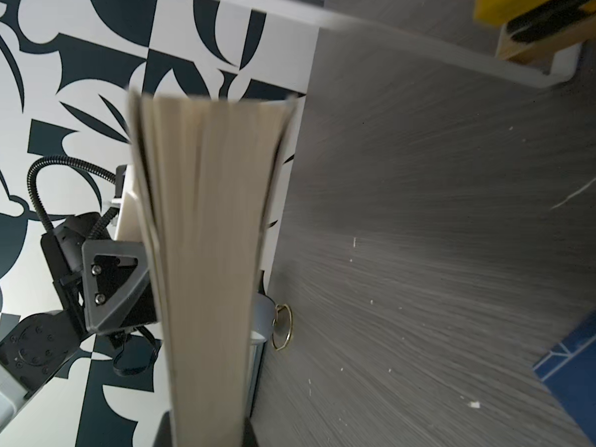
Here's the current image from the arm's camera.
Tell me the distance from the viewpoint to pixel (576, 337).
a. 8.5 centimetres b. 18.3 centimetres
b.

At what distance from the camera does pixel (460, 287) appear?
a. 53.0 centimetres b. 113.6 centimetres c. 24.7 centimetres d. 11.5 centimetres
c.

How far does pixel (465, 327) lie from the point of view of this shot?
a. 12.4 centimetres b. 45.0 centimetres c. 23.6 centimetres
c.

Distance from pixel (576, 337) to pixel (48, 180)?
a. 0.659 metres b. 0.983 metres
a.

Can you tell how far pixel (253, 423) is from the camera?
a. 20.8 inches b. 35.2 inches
a.

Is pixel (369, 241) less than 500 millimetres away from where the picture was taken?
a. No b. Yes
b.

